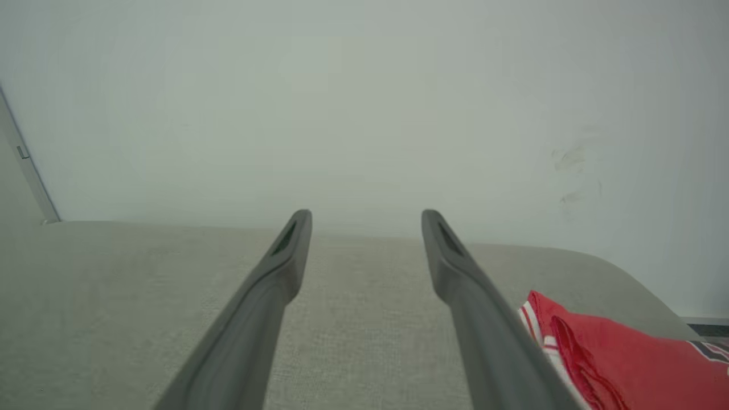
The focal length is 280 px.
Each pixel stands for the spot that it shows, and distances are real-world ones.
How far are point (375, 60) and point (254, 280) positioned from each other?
1.836ft

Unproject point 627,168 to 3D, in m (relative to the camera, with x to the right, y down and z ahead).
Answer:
(0.538, -0.066, 0.548)

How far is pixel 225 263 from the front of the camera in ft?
1.296

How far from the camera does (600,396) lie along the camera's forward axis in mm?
193

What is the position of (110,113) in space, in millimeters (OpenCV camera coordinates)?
(-632, -218, 677)

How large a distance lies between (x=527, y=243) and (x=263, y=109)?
668 mm

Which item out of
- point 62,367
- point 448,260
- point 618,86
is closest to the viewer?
point 448,260

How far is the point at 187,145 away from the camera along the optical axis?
0.674m

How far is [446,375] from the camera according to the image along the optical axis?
0.784 ft

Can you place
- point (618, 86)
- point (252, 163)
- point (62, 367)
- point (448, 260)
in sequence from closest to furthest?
point (448, 260) → point (62, 367) → point (618, 86) → point (252, 163)

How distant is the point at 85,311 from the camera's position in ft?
0.994

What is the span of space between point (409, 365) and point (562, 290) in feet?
0.775

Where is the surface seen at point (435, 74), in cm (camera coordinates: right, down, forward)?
(14.0, -24.5, 54.0)

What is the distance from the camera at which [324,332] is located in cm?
27.8

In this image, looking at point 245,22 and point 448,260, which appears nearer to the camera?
point 448,260

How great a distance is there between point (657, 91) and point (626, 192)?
0.199 m

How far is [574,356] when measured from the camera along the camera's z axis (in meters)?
0.226

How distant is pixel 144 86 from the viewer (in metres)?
0.636

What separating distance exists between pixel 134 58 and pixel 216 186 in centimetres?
33.4

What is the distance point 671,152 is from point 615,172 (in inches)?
4.22

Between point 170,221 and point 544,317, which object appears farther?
point 170,221

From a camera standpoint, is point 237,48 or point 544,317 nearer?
point 544,317

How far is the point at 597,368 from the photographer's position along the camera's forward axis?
0.678 ft
